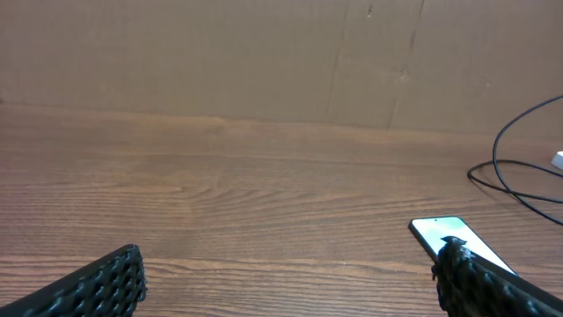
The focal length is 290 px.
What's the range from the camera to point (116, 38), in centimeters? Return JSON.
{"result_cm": 52.5}
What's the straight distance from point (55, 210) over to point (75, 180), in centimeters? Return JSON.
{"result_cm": 6.4}
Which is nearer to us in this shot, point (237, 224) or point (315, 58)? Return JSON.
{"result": "point (237, 224)"}
